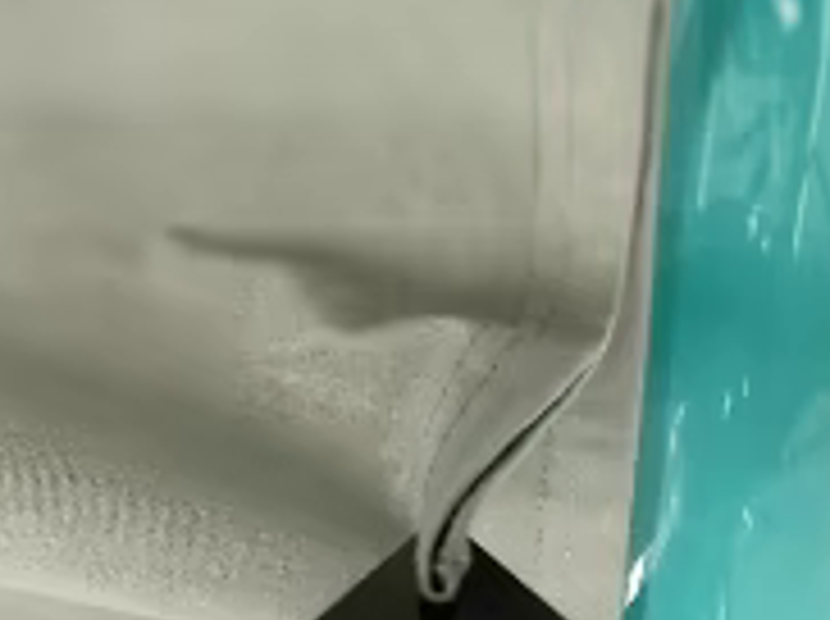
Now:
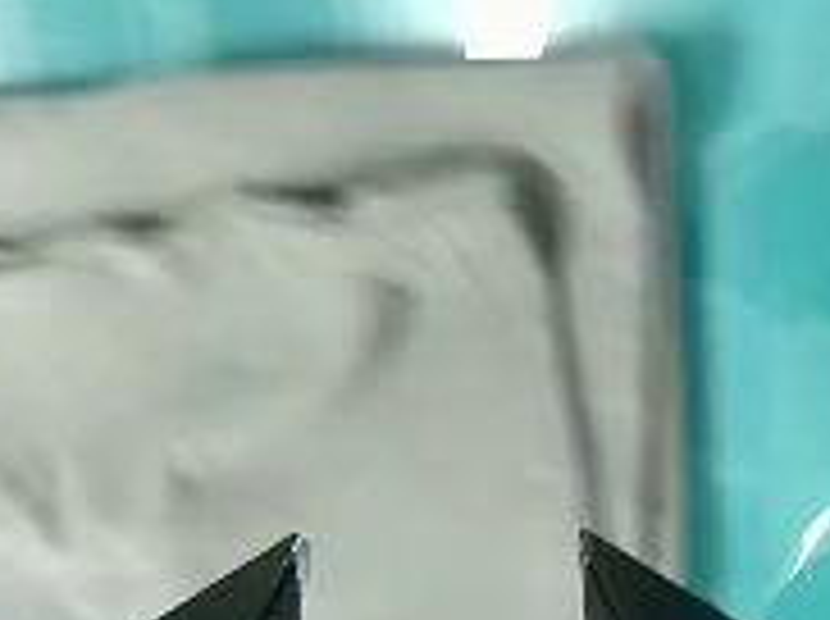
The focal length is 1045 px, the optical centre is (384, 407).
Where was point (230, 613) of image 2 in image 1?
on the gripper
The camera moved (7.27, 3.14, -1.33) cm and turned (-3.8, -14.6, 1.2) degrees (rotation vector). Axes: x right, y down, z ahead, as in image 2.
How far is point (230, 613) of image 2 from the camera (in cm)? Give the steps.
Match in image 1: it moves with the camera, so can't triangulate
Depth by eye ≈ 13.5 cm
